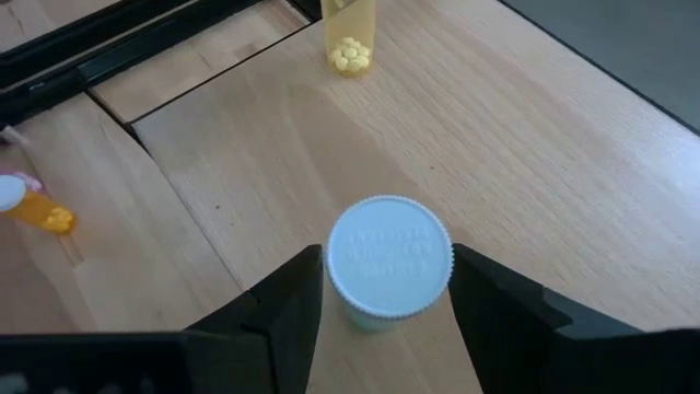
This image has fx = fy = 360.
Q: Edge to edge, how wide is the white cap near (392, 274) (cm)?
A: 2.7cm
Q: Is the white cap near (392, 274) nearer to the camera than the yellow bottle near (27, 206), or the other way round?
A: Closer: the white cap
